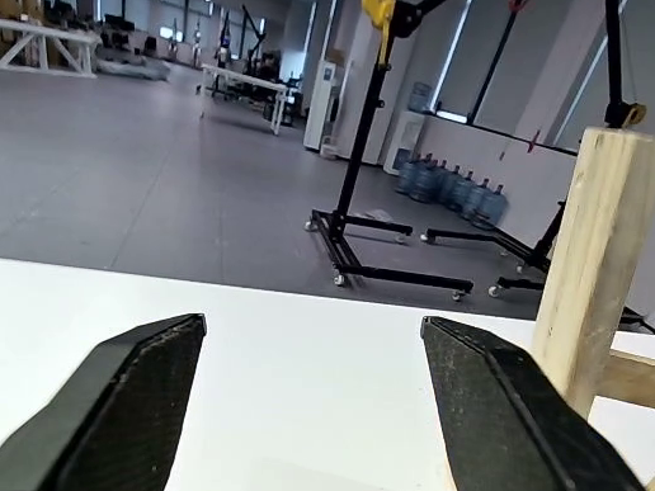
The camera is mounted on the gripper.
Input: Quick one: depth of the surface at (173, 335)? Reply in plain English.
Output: About 7.7 cm from the camera.
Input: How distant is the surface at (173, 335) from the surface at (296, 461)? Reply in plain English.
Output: It's about 21.2 cm.
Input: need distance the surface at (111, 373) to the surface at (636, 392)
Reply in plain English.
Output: I get 17.6 cm.
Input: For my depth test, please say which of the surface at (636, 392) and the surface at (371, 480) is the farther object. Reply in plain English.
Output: Farther: the surface at (371, 480)
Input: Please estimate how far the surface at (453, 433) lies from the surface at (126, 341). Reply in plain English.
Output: My estimate is 6.9 cm.
